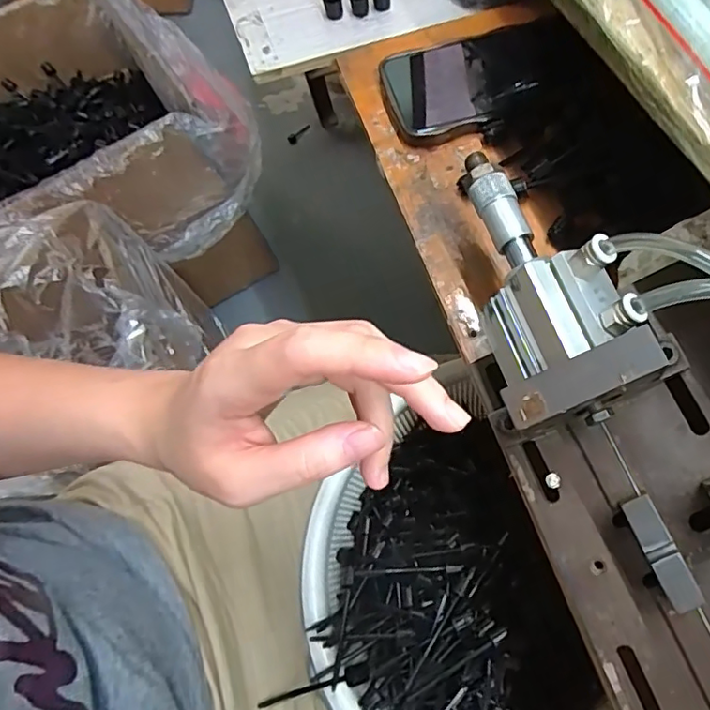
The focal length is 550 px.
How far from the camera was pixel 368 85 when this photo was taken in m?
0.412

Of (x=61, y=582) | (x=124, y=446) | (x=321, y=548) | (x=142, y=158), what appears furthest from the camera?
(x=142, y=158)

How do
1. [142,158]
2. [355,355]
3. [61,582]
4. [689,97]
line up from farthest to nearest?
[142,158], [61,582], [689,97], [355,355]

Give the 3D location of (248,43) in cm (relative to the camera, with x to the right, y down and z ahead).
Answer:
(-7.9, -24.8, 44.2)

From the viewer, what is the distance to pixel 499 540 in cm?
47.0

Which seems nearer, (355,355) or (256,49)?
(355,355)

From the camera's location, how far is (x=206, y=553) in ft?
1.492

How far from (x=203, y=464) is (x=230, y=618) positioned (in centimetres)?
26.6

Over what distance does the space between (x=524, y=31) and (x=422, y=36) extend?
5.81 inches

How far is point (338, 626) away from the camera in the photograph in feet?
1.565

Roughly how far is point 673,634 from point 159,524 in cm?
35.6

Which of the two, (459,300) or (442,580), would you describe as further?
(442,580)

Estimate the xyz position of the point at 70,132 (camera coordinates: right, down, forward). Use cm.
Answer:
(-40.3, -33.5, 89.0)

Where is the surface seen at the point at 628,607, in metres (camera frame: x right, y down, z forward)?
(0.137, 0.124, 0.260)

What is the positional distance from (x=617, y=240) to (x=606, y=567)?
0.541 feet

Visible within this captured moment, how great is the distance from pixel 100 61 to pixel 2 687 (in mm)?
980

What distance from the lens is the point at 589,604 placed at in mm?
268

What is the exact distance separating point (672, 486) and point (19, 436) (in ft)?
1.048

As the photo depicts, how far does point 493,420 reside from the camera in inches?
11.30

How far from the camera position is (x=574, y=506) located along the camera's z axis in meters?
0.279

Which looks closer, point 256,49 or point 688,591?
point 688,591

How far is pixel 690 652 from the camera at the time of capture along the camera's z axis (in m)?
0.245

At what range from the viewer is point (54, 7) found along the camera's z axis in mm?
872
